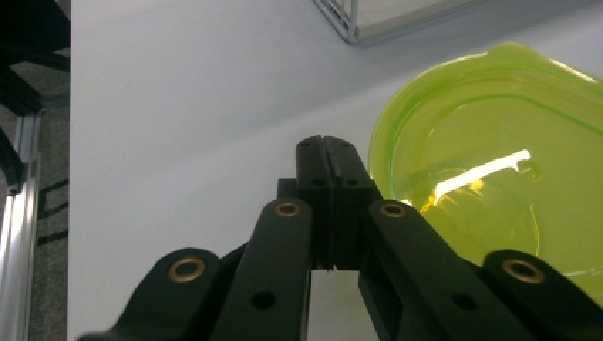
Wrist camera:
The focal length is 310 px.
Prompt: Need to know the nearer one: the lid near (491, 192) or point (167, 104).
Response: The lid near (491, 192).

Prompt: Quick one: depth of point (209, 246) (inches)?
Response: 6.3 inches.

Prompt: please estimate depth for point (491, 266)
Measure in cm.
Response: 6.1 centimeters.

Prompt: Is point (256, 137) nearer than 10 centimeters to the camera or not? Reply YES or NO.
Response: NO.

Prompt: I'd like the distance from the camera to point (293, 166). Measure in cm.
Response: 17.7 centimeters.

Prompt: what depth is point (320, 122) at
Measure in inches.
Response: 7.5 inches.

